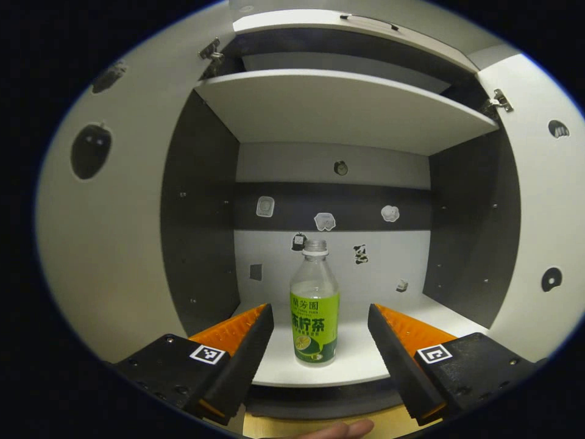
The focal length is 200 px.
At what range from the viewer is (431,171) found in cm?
39.2

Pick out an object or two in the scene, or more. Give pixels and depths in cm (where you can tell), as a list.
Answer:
- clear bottle (314, 305)
- back wall (325, 221): 41.1 cm

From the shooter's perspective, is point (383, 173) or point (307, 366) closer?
point (307, 366)

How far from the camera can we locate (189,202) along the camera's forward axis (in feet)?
0.74

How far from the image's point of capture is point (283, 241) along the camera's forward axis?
1.363ft

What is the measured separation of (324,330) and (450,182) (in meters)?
0.42

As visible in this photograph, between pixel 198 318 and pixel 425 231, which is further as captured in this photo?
pixel 425 231

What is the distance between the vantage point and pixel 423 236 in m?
0.40

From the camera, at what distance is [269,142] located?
416 millimetres

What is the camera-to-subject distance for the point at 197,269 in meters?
0.24

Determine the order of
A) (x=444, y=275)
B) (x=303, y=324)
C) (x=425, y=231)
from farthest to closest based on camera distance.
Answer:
1. (x=425, y=231)
2. (x=444, y=275)
3. (x=303, y=324)

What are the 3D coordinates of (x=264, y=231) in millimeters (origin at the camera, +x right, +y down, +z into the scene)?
(-62, 29, 416)

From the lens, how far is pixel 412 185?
402 mm

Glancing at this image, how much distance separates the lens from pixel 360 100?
0.23m

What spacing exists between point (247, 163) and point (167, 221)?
28.4 cm

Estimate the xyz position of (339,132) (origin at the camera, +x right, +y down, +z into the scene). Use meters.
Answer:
(0.088, -0.200, 0.347)

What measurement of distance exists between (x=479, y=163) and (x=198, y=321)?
555 millimetres

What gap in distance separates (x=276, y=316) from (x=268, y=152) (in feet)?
1.36
